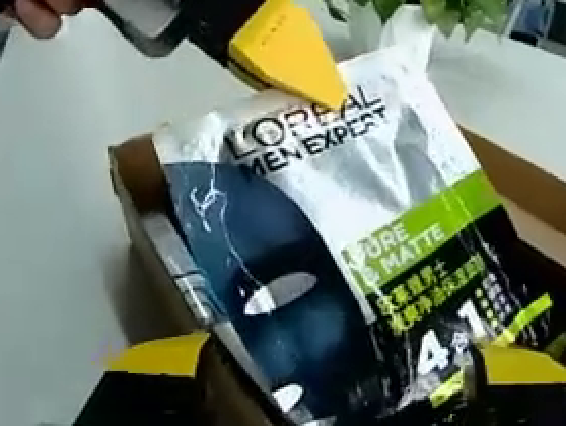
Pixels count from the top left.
Question: What's nearer the camera in this picture, the surface at (465, 45) or the surface at (333, 335)?
Answer: The surface at (333, 335) is closer.

Question: How far away from the viewer does the surface at (82, 262) sit?
Answer: It's roughly 12.4 inches from the lens.

Question: What's the z-distance of the surface at (254, 49) from the camera?
Answer: The surface at (254, 49) sits about 5.1 inches away.

Question: Let me know the depth of the surface at (100, 408).
Answer: 3.1 inches, roughly.

